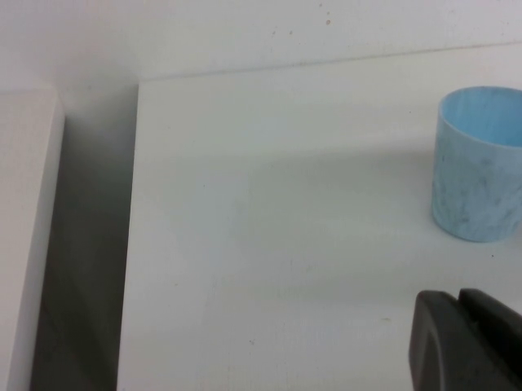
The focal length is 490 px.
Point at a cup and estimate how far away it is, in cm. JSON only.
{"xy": [477, 170], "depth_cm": 31.4}
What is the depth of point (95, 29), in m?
0.53
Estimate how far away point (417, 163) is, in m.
0.43
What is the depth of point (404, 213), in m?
0.38
